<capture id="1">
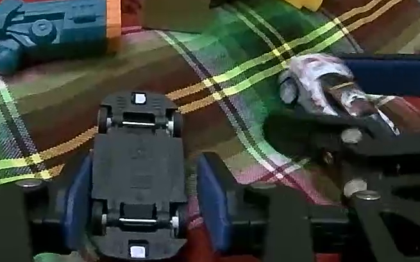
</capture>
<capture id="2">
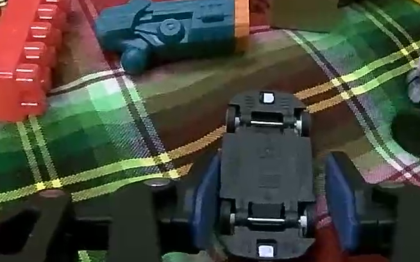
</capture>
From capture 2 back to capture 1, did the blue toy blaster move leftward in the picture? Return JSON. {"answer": "yes"}
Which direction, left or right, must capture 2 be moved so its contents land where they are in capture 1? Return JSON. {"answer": "left"}
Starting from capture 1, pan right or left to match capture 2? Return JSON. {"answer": "left"}
